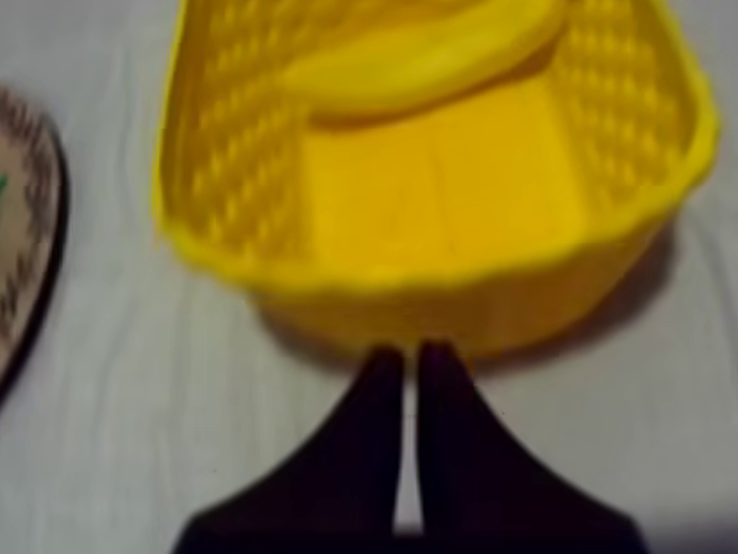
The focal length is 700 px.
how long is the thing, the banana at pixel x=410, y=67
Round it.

14 centimeters

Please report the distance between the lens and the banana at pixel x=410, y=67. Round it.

34 centimeters

